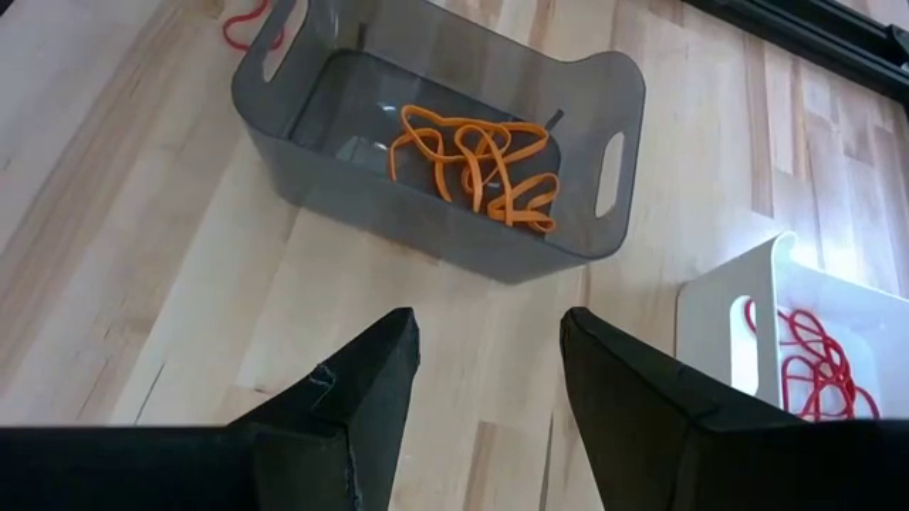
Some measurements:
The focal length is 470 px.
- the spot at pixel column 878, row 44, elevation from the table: 15 mm
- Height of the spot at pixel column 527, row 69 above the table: 40 mm
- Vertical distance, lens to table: 261 mm
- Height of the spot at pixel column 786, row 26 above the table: 16 mm
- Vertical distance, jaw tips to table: 159 mm
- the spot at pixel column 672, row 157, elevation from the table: 0 mm
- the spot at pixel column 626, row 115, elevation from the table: 70 mm
